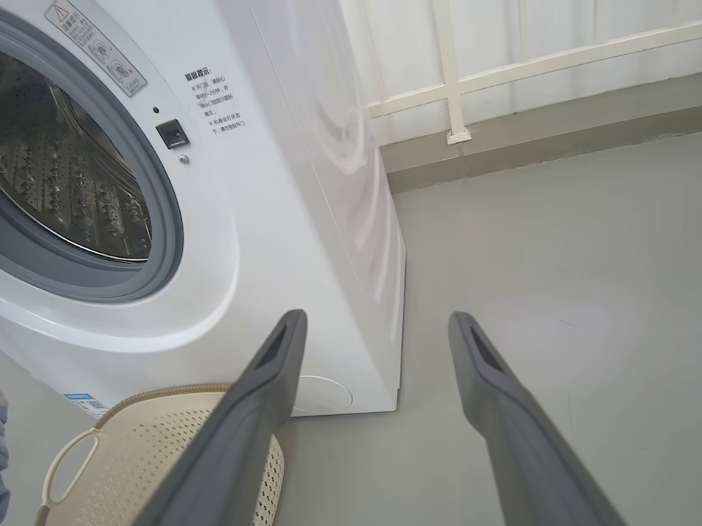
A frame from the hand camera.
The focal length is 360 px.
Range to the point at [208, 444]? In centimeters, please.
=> Its depth is about 6.6 cm.
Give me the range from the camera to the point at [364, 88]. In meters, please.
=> 1.026 m.
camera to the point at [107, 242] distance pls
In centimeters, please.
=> The point at [107, 242] sits about 53.4 cm away.
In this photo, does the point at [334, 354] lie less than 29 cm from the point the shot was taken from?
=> no
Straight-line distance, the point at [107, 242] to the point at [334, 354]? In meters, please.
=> Approximately 0.370 m.
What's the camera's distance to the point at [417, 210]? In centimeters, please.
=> It's 97.5 cm away.
